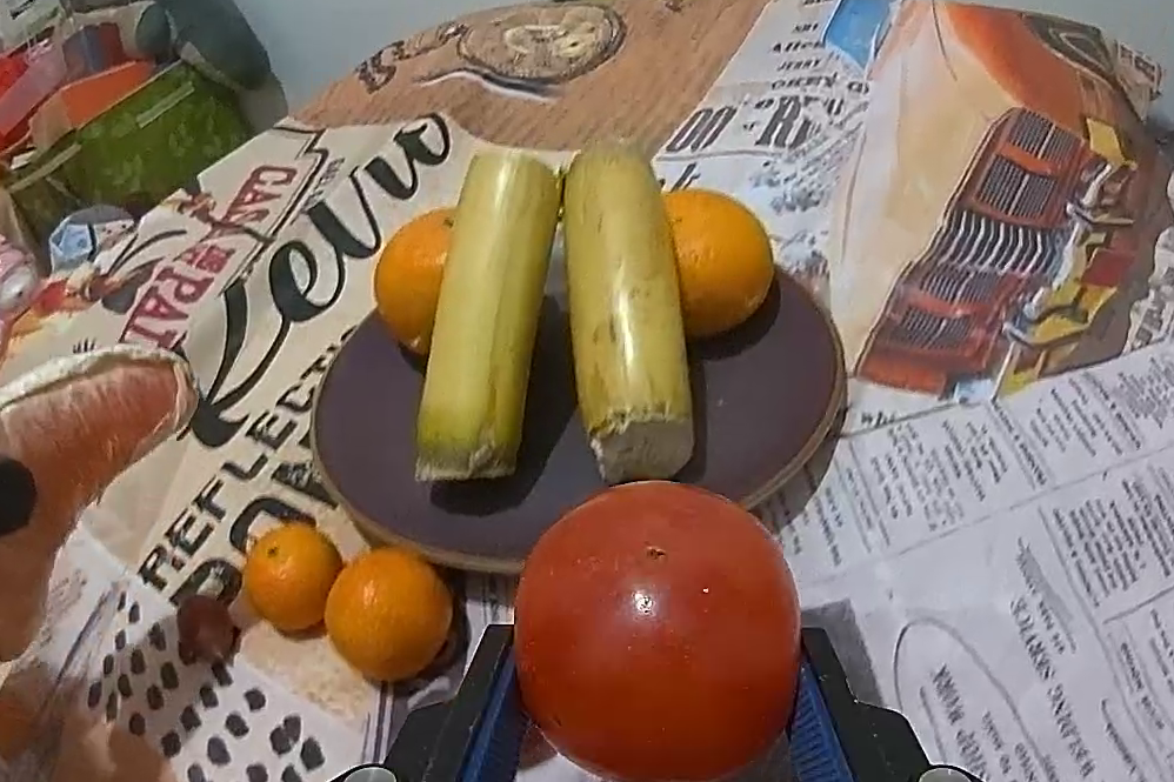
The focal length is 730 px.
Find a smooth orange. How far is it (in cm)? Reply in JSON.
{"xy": [294, 566], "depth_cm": 20.3}
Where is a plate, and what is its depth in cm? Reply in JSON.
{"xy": [772, 380], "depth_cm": 25.3}
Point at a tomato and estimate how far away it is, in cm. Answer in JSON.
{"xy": [654, 603], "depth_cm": 9.7}
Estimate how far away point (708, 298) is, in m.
0.256
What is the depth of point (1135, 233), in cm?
30.2
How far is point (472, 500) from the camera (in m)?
0.231
